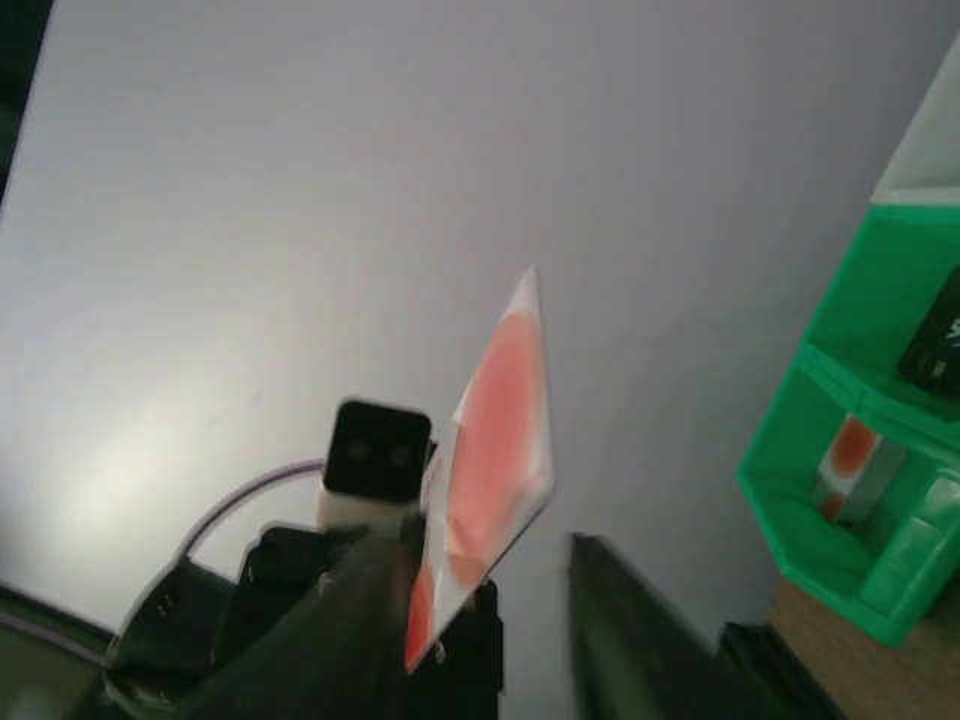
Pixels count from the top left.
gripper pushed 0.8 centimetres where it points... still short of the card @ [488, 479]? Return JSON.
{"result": true}
